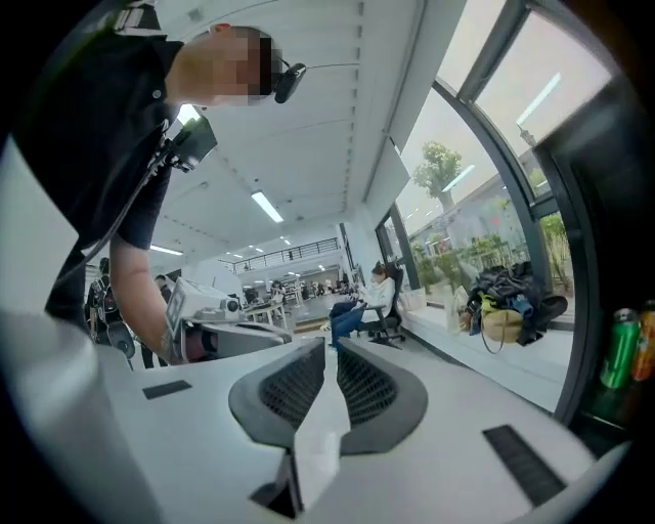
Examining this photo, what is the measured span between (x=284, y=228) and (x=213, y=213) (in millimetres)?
1752

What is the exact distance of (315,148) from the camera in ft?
6.330

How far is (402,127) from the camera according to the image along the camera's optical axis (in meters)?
1.195

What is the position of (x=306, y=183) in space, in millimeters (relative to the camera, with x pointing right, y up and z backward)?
(-444, 1457, -2671)

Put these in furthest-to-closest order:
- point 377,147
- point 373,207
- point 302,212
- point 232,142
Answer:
point 302,212
point 373,207
point 377,147
point 232,142

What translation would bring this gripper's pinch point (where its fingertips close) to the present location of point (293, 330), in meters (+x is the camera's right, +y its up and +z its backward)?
(-0.881, -1.569, -3.358)

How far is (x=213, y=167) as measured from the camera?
1.669 metres

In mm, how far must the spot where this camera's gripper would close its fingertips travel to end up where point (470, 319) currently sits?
1236

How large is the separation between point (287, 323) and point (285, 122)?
4.168 m

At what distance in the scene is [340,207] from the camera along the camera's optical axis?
151.41 inches

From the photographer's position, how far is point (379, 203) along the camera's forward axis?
2.437 meters

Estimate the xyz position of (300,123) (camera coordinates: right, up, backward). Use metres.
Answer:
(-0.360, 1.664, -1.468)

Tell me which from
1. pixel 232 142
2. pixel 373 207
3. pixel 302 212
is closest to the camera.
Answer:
pixel 232 142

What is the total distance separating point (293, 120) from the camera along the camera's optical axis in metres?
1.403

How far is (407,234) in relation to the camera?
1.996 meters

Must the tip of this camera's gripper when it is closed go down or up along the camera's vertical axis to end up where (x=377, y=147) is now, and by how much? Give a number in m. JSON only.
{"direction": "up", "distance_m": 1.628}

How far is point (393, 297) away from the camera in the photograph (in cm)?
171.5

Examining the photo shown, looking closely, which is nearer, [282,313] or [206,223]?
[206,223]

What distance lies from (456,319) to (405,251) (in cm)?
132.7

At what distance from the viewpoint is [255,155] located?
174.9 cm

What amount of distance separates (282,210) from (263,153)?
1.617m

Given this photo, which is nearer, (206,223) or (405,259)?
(405,259)

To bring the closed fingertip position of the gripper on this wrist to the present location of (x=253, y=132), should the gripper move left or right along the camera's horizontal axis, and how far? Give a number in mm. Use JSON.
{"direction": "left", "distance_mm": 913}

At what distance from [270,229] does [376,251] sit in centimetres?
277.1

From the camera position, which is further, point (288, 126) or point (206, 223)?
point (206, 223)

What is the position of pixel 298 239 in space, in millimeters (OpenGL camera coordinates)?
(-940, 649, -4444)

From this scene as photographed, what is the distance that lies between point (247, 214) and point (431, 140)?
3.414 meters
